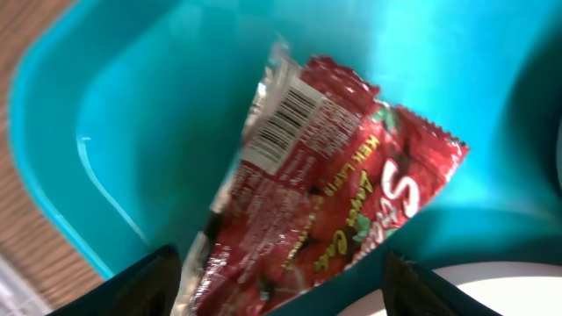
Question: How much do I need to move up or down, in my own frame, to center the gripper on the teal tray located at (115, 132)? [centimetres] Roughly is fine.
Answer: A correction of 3 centimetres up.

Question: Estimate how much forward motion is left before the fingertips draw even with the teal tray located at (115, 132). [centimetres] Roughly is fine.
Answer: About 4 centimetres along the axis.

Question: How far should you strafe to line up with the teal tray located at (115, 132)? [centimetres] Roughly is fine.
Answer: 7 centimetres to the left, approximately.

